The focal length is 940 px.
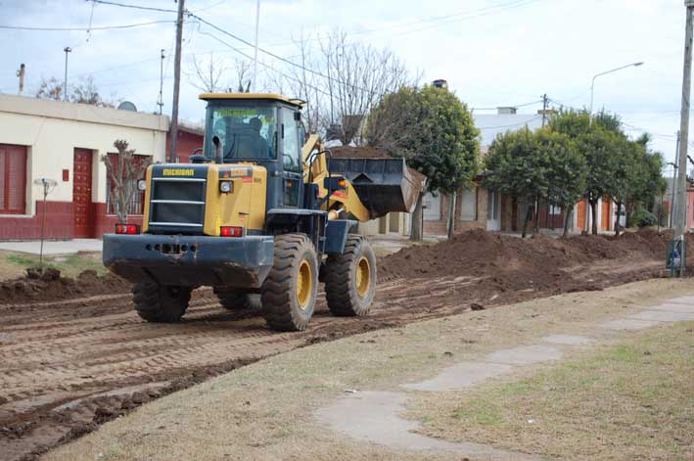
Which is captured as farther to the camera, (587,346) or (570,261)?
(570,261)

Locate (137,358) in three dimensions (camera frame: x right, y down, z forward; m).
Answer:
(-2.46, 1.50, 10.99)

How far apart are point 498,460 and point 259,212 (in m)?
7.35

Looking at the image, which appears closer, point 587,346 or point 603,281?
point 587,346

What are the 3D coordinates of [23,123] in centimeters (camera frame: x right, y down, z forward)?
(-885, -291, 2559)

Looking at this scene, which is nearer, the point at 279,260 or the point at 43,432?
the point at 43,432

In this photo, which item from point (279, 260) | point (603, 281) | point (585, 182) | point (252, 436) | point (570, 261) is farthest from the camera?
point (585, 182)

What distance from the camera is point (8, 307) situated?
15.5 meters

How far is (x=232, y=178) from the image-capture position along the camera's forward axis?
1252 cm

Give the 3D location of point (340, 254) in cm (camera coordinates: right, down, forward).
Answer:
(-11, 39, 1501)

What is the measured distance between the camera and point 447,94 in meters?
35.5

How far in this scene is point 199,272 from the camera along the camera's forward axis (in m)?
12.4

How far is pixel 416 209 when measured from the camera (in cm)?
3700

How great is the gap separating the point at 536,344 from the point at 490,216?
40776 millimetres

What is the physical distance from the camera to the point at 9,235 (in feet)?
82.5

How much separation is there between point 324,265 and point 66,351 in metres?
5.00

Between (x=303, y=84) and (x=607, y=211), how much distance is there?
155 ft

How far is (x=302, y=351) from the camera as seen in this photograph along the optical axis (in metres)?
11.0

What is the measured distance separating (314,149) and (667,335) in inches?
235

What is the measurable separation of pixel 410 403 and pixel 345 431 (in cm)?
117

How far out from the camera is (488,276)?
23734mm

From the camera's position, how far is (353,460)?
637 cm

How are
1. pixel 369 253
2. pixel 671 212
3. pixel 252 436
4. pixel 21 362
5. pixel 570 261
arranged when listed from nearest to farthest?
1. pixel 252 436
2. pixel 21 362
3. pixel 369 253
4. pixel 570 261
5. pixel 671 212
